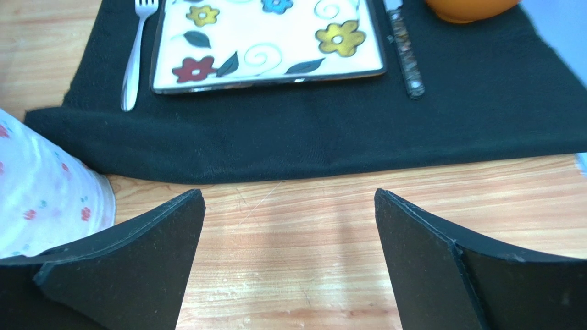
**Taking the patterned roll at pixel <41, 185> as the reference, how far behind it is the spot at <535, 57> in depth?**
My estimate is 10.2 cm.

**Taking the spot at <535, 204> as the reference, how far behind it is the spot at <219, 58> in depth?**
My estimate is 6.0 cm.

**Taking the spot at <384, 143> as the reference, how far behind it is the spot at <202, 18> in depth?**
My estimate is 7.4 cm.

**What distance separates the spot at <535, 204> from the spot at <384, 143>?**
Roughly 12.2 cm in a straight line.

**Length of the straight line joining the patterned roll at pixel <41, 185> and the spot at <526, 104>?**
Roughly 35.2 cm.

